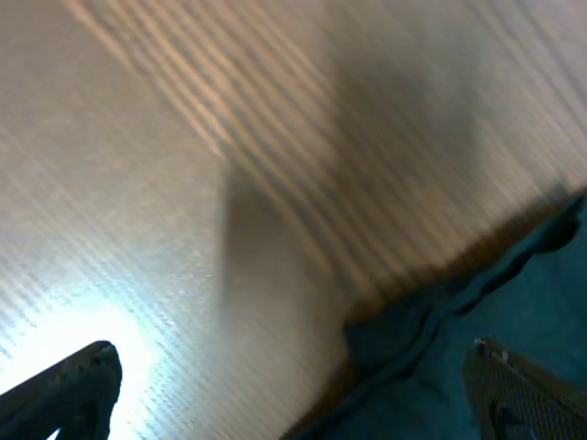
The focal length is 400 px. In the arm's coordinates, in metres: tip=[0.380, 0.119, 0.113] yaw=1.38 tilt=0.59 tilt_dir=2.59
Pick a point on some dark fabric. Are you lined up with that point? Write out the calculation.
Dark fabric: at (575, 300)
Spot straight below the gripper: (239, 302)
Gap right in the image ≈ 0.206 m
Gap up in the image ≈ 0.000 m
Image right, in the arm's axes = (cos(yaw), sin(yaw)) = (cos(1.38), sin(1.38)) = (0.190, 0.982)
Image up, in the arm's axes = (-sin(yaw), cos(yaw)) = (-0.982, 0.190)
Move = gap right * image right + gap up * image up = 0.206 * (0.190, 0.982) + 0.000 * (-0.982, 0.190) = (0.039, 0.202) m
Goal = tip + move = (0.380, 0.119) + (0.039, 0.202) = (0.419, 0.321) m
Distance to move = sqrt(0.039^2 + 0.202^2) = 0.206 m
Lined up (within 0.02 m)? 0.206 >= 0.02, so no
